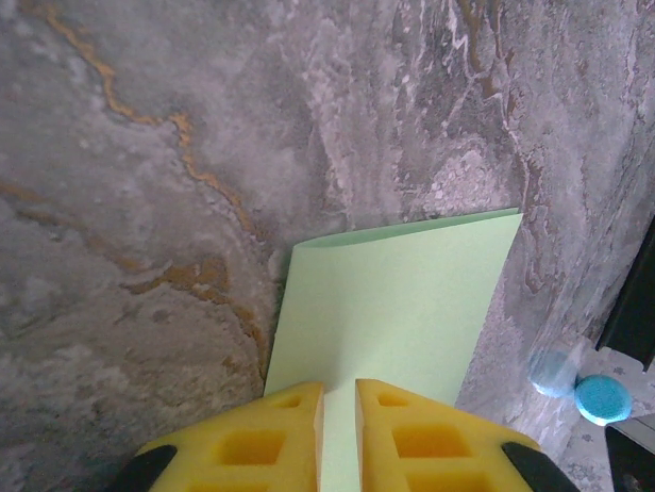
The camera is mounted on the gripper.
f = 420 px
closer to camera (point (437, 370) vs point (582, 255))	Point (437, 370).
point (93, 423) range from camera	5.7 cm.
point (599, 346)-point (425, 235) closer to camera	Point (425, 235).
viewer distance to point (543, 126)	12.9 cm.
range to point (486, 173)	11.3 cm.
